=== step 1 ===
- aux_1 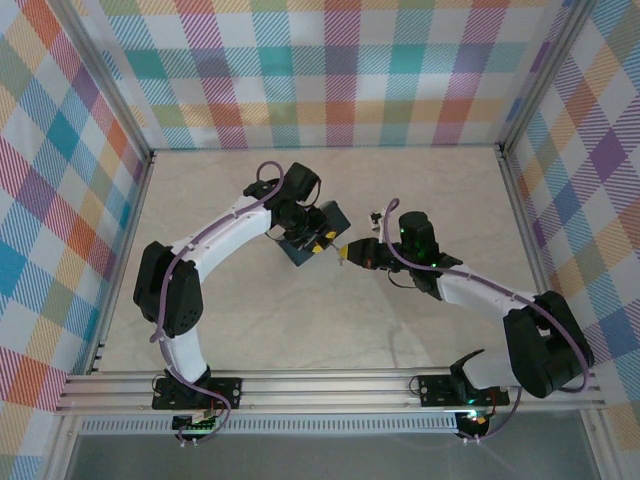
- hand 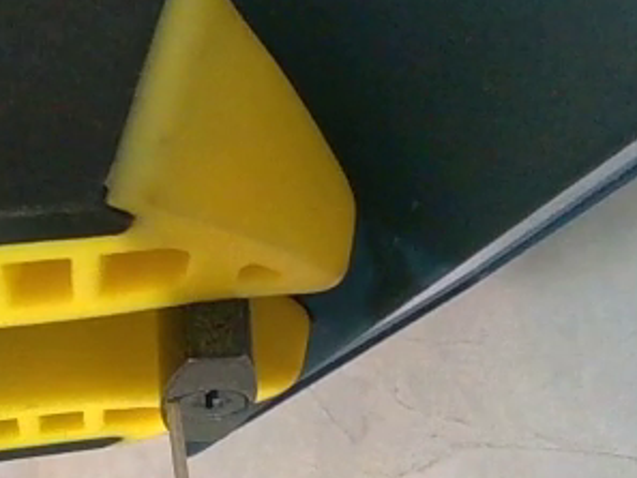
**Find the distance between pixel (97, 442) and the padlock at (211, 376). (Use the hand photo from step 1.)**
It's about 4.4 cm.

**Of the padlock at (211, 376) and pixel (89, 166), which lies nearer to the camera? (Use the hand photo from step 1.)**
Pixel (89, 166) is closest.

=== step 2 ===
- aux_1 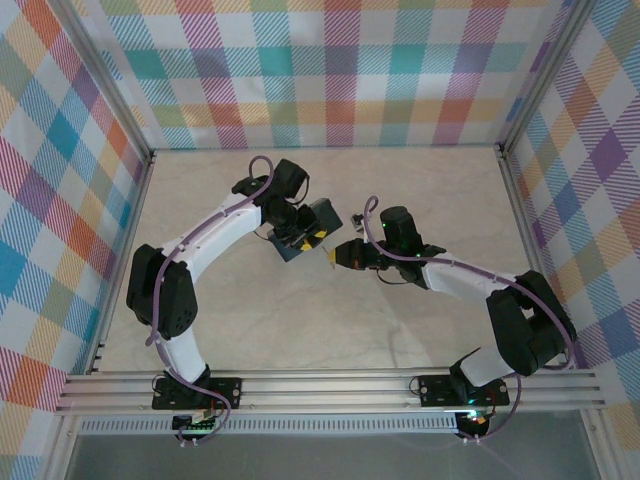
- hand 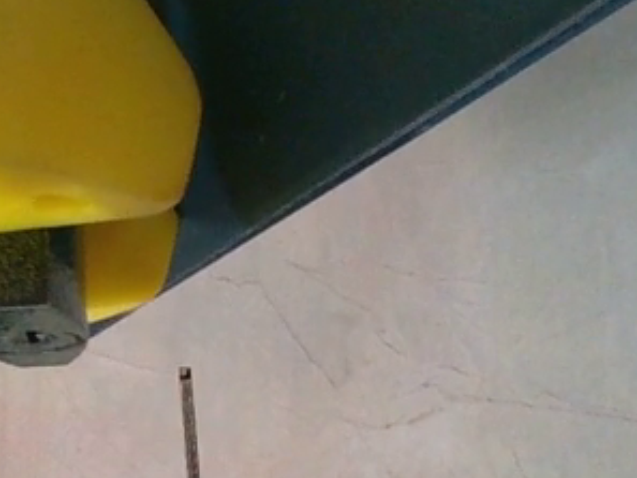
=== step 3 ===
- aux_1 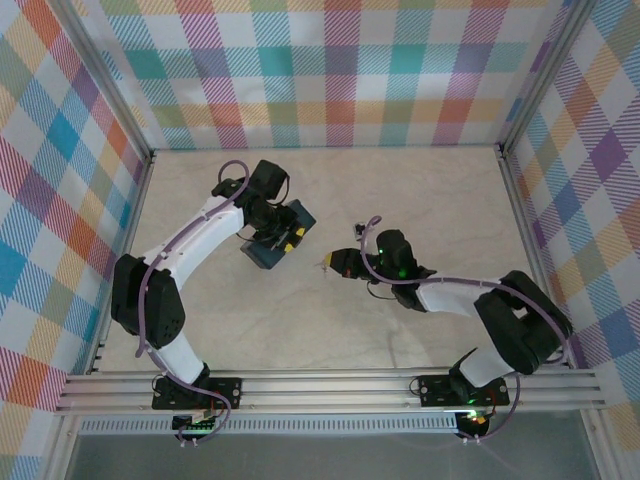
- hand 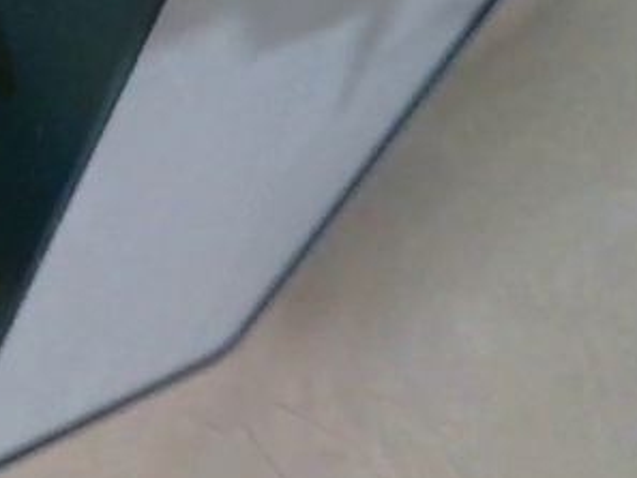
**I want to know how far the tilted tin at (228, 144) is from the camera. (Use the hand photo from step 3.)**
16.3 cm from the camera.

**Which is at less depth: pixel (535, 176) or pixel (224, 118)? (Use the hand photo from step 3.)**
I'd say pixel (224, 118).

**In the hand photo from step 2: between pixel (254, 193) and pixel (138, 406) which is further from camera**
Pixel (138, 406) is deeper.

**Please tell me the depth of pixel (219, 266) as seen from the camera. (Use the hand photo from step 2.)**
The depth is 34.3 cm.

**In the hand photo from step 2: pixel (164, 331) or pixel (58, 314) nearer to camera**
Pretty sure it's pixel (58, 314).

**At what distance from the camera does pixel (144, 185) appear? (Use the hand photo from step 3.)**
Approximately 15.0 cm.

